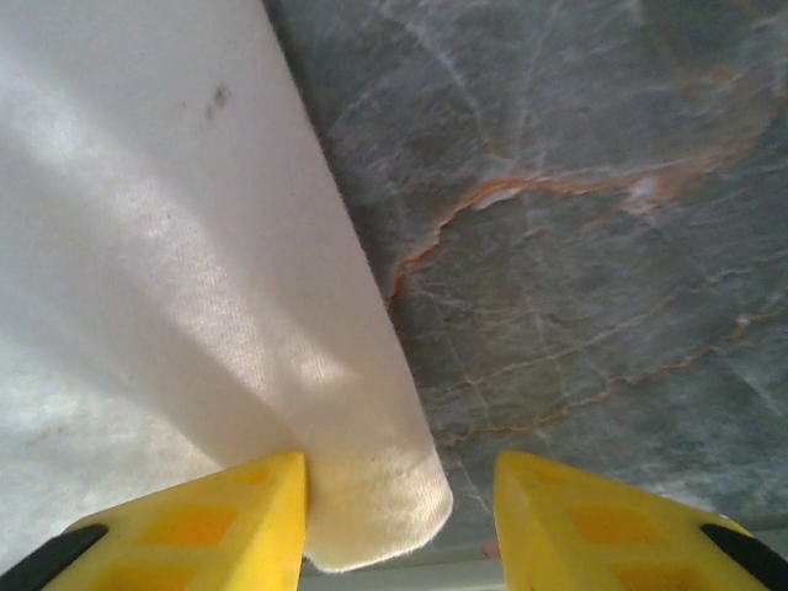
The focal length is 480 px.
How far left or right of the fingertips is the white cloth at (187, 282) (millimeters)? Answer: My estimate is 37 millimeters to the left.
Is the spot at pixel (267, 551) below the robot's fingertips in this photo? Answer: Yes.
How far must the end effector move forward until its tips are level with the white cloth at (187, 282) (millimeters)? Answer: 7 millimeters more.
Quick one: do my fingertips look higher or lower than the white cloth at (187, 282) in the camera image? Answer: The fingertips are lower in the camera image.
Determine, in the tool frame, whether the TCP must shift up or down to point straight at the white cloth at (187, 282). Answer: Move up.
